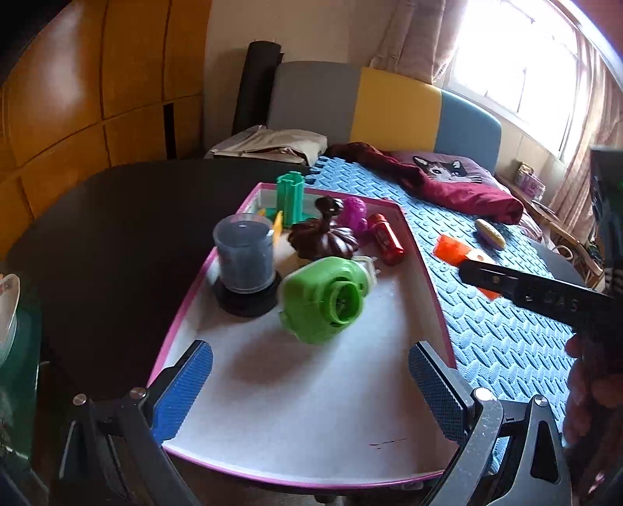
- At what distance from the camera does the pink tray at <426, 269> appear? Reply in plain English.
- About 20.4 centimetres.
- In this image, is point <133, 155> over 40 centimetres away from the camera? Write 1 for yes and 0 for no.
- 1
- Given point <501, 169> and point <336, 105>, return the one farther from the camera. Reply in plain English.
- Point <501, 169> is more distant.
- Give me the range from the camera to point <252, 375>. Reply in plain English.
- Roughly 14.7 centimetres from the viewpoint.
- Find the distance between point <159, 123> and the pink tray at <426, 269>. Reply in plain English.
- The distance is about 121.5 centimetres.
